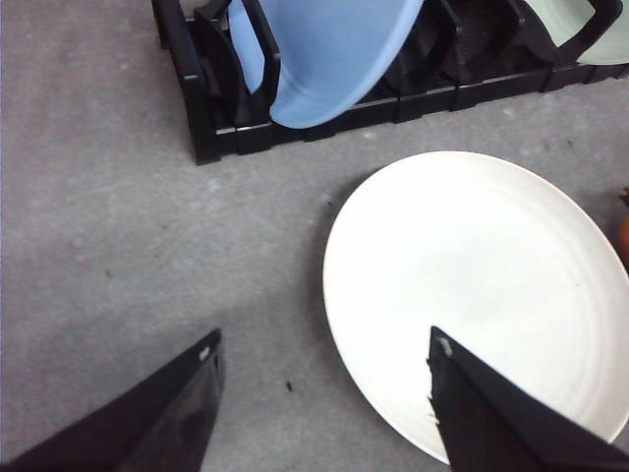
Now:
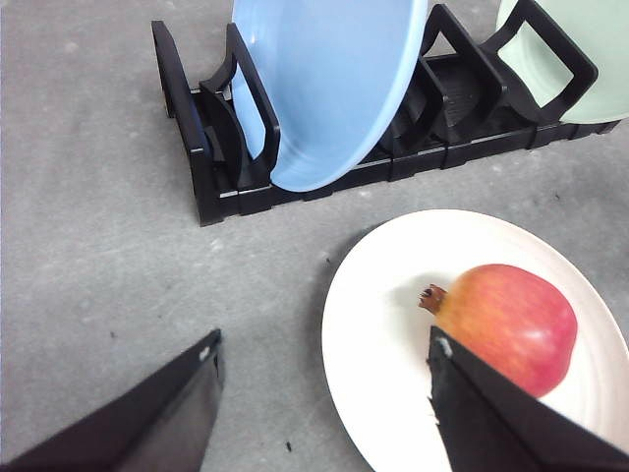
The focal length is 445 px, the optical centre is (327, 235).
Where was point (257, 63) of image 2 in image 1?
out of view
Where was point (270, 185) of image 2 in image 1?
[270, 122]
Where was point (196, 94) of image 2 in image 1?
[190, 23]
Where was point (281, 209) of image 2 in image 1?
[281, 150]
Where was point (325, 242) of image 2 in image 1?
[327, 184]
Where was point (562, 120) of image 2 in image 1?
[579, 61]
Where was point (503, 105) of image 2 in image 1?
[518, 44]
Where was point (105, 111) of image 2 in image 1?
[93, 40]
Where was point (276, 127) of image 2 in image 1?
[276, 55]
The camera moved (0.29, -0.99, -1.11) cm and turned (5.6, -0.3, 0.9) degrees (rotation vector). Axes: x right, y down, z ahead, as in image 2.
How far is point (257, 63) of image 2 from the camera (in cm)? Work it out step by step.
Match in image 1: out of view, so can't triangulate
Estimated depth ≈ 35.2 cm
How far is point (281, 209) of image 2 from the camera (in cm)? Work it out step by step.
Match in image 1: (281, 150)
Lens distortion: small
Without the rotation = (281, 150) rotated by (-5.6, 0.3, -0.9) degrees = (283, 195)
Shift in y = 195 - 209 = -14 px
Pixels from centre = 195 - 235 = -40 px
Depth = (focal length * move down - pixels from centre * move ahead) / shift = (445 * (-0.99) - (-40) * (-1.11)) / (-14) = (-440.55 - 44.4) / (-14) = -484.95 / (-14) = 34.6 cm
